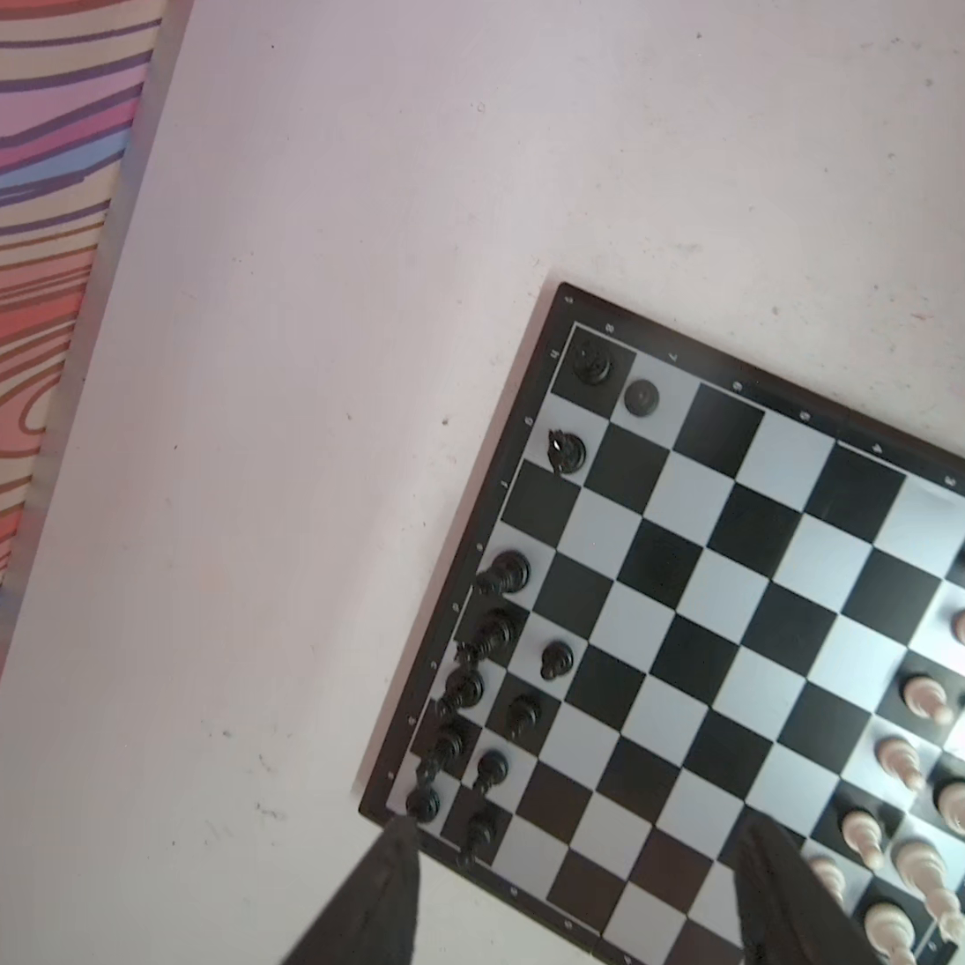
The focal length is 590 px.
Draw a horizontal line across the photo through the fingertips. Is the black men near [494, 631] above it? yes
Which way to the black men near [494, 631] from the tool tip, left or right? left
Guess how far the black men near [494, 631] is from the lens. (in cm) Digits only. 28.6
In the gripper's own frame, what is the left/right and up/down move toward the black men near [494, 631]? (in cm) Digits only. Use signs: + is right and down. (-3.4, 8.6)
